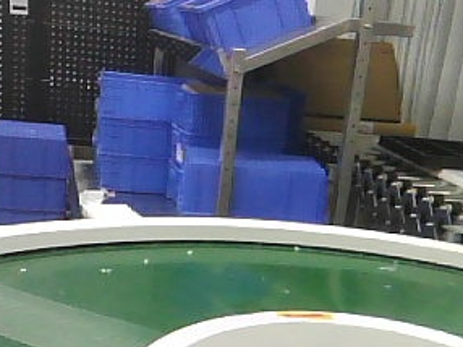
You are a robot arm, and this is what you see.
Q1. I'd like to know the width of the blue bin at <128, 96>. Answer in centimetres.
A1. 19

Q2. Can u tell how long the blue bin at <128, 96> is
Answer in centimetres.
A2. 31

